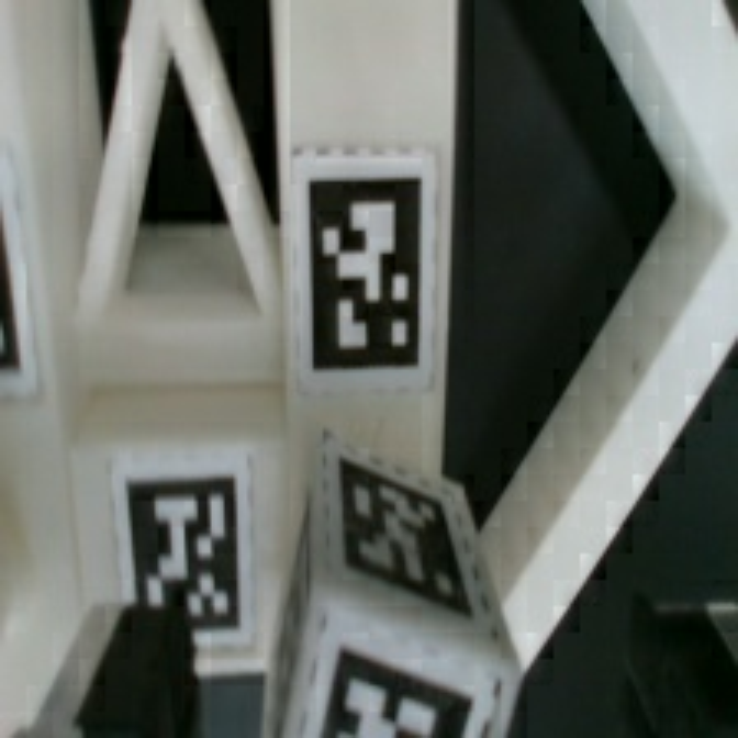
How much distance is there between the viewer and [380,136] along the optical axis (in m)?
0.089

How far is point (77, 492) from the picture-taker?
9.6 cm

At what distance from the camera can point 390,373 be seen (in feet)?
0.321

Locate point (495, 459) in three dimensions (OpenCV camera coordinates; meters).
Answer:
(0.051, 0.023, 0.217)

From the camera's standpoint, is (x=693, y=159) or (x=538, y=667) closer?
(x=693, y=159)

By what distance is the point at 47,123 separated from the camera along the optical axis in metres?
0.090

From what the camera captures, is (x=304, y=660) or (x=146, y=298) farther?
(x=146, y=298)

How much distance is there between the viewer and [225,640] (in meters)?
0.106

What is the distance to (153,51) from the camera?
9.3 cm

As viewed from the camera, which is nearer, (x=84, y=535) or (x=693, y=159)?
(x=84, y=535)

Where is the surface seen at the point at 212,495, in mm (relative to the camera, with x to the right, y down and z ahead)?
(-31, 14, 100)

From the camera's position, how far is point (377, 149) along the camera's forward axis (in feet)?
0.293

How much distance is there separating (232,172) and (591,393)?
0.156 meters

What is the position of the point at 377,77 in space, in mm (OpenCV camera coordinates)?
(0, -27, 87)

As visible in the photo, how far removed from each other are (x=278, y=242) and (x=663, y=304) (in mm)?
152

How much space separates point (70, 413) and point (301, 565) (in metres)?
0.048

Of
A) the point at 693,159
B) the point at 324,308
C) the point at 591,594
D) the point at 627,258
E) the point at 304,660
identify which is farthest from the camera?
the point at 591,594

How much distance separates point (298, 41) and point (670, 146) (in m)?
0.157

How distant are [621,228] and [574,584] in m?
0.079

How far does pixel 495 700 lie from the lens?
2.82 inches

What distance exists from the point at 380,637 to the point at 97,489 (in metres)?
0.060

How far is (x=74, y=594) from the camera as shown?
0.100 m

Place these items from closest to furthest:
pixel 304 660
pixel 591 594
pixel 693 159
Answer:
pixel 304 660 → pixel 693 159 → pixel 591 594
